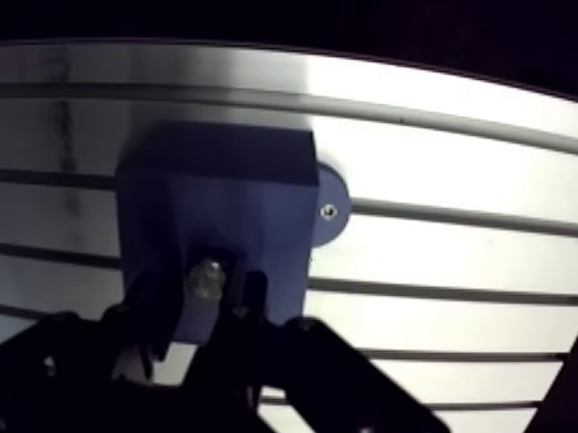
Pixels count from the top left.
Q1. How far away does the spot at (132, 137) sit from the point where this was shot? Measure in cm. Reply in plain English.
A1. Roughly 23.5 centimetres.

Q2. From the camera's point of view, is the spot at (460, 95) more than 43 centimetres away? (Y/N)
A2. N

Q3. Range to the spot at (465, 150)? Measure in cm. Reply in plain English.
A3. Depth: 23.5 centimetres.

